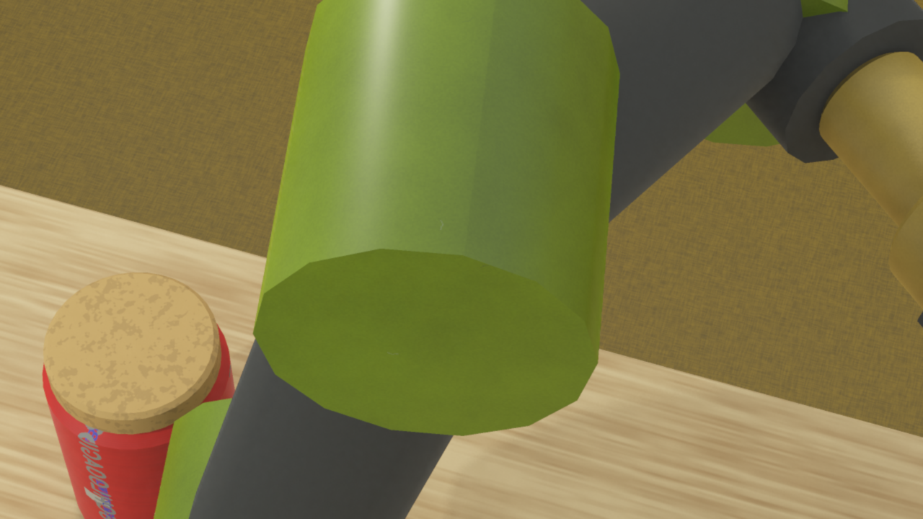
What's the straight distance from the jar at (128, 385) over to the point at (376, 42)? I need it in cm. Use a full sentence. In the real scene, the jar at (128, 385) and the point at (376, 42) are separated by 32.0 cm, point to point.
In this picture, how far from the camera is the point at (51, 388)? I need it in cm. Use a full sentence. In camera coordinates, the point at (51, 388) has a depth of 86.2 cm.
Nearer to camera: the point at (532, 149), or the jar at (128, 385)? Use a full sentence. Comparing the point at (532, 149) and the jar at (128, 385), the smaller distance from the camera belongs to the point at (532, 149).
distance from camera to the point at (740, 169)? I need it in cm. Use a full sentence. The distance between the camera and the point at (740, 169) comes out to 215.3 cm.
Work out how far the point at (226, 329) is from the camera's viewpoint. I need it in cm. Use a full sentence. The distance between the lens and the point at (226, 329) is 100.4 cm.
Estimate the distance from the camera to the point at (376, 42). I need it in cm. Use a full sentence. Seen from the camera, the point at (376, 42) lies at a depth of 56.9 cm.
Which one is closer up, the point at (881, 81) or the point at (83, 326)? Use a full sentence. Depth-wise, of the point at (881, 81) and the point at (83, 326), the nearer is the point at (881, 81).
